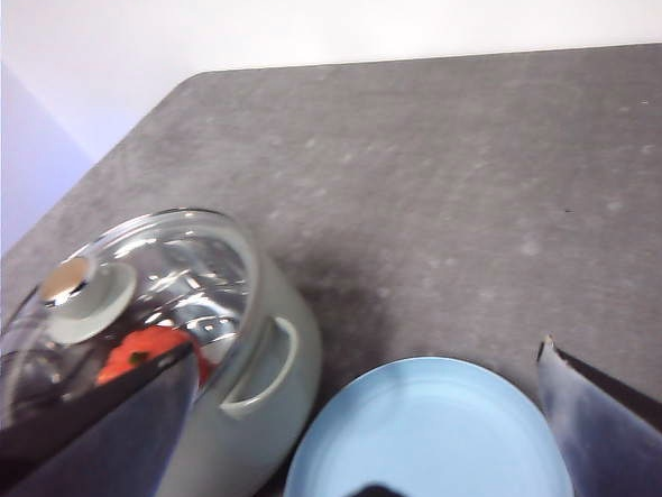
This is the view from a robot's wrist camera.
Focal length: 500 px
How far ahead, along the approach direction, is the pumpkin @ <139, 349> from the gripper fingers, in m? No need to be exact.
0.23 m
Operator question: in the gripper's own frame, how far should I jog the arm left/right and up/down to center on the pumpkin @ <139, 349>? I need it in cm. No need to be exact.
left by 18 cm; down by 14 cm
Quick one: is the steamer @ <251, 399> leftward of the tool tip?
yep
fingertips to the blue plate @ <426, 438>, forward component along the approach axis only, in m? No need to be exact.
0.20 m
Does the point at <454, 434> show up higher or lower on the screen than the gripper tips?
lower
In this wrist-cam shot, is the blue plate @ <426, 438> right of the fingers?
yep
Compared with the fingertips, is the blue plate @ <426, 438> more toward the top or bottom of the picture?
bottom
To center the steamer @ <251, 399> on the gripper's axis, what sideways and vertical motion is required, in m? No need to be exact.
left by 0.07 m; down by 0.13 m
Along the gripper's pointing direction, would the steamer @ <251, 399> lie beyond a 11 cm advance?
yep
